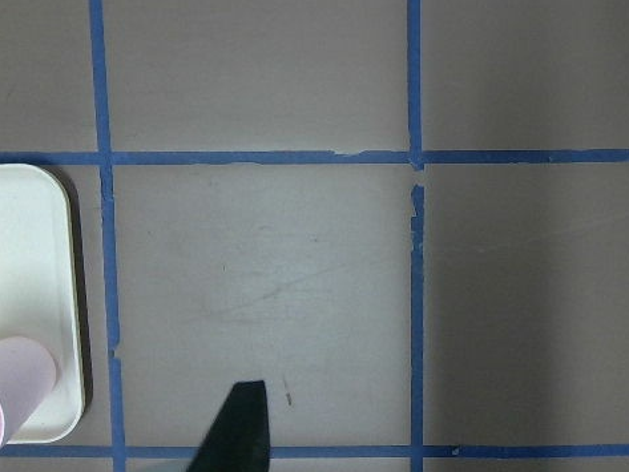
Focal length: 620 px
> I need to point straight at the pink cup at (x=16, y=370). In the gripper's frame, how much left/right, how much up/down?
29.3 cm left / 11.7 cm down
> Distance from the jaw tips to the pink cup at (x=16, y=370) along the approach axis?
26.6 cm
